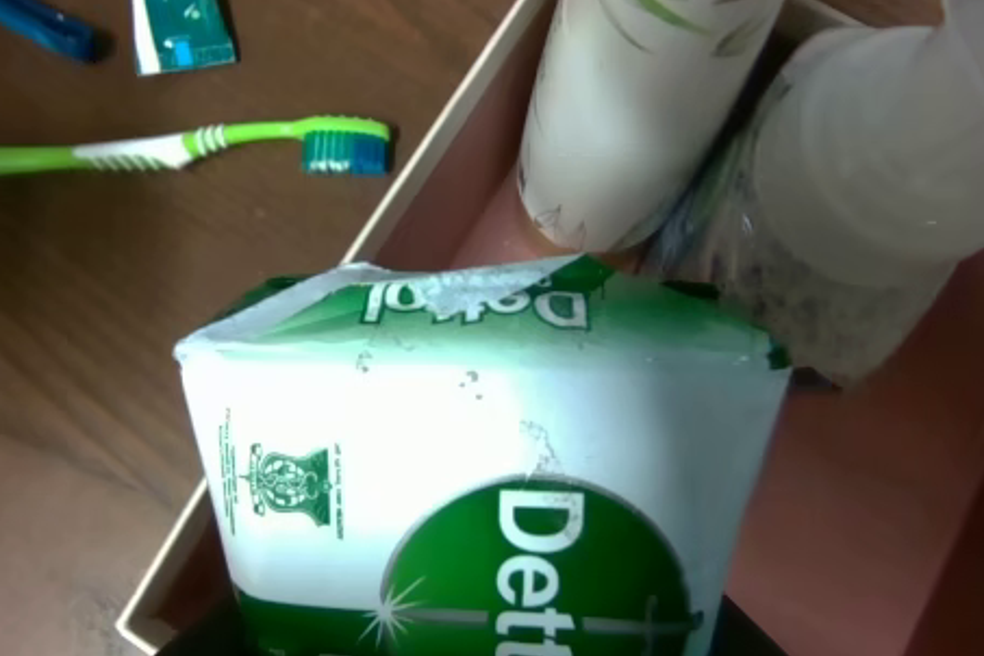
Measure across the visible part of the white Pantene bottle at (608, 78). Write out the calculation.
True size ~ 3.7 cm
Endpoints: (545, 51), (720, 127)
Apparent size = sqrt((720 - 545)**2 + (127 - 51)**2) = 191 px
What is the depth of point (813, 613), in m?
0.221
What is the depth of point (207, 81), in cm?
25.4
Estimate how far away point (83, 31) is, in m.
0.247
